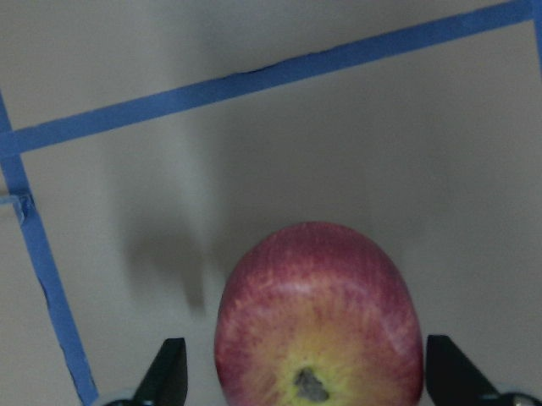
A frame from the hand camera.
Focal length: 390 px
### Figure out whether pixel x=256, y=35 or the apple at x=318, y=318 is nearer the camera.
The apple at x=318, y=318.

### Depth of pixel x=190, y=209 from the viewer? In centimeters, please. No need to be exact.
18 centimeters.

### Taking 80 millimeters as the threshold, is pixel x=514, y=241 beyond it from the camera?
Yes.

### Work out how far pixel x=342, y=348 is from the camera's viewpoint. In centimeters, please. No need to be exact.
13 centimeters.

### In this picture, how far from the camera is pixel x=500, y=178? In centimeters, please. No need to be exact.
18 centimeters.

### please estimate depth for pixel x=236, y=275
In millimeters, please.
145 millimeters.

